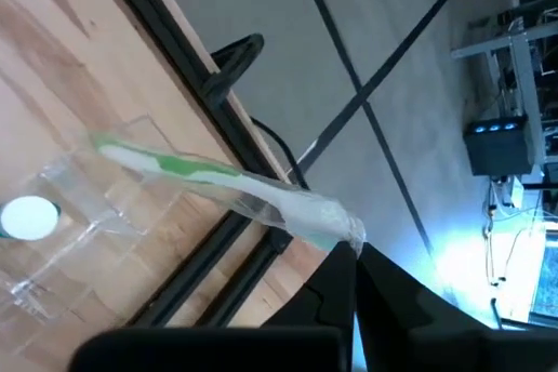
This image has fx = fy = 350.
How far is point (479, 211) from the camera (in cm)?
340.9
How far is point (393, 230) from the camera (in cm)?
224.1
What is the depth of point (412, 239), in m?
2.424
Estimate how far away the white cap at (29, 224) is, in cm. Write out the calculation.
Physical span ≈ 2.2 cm
Edges: (29, 196), (29, 240)
Apparent span = 240 - 196 = 44 px
Distance = focal length × physical span / apparent span = 350 × 2.2 / 44 = 17.5 cm
